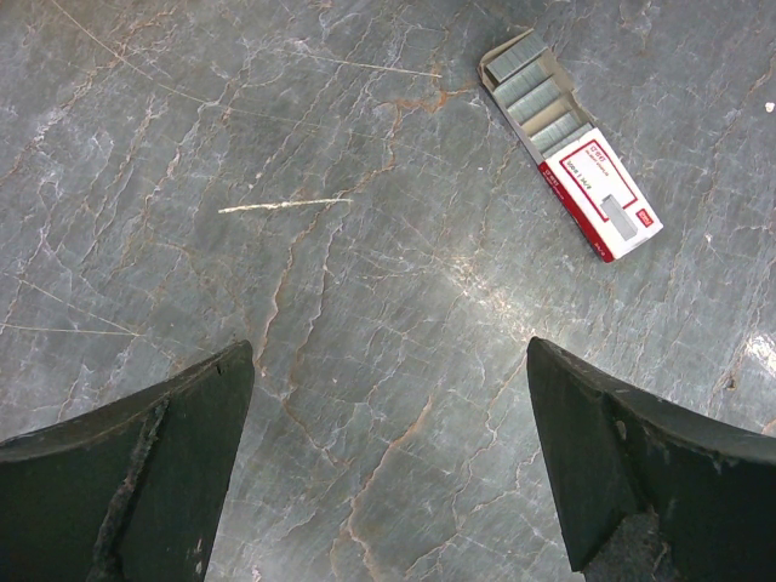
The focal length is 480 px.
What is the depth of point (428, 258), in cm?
26.2
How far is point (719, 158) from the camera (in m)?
0.293
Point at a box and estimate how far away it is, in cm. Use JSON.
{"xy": [521, 73], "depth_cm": 27.3}
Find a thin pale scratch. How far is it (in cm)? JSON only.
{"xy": [327, 200], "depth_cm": 25.6}
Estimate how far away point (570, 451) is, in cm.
11.2
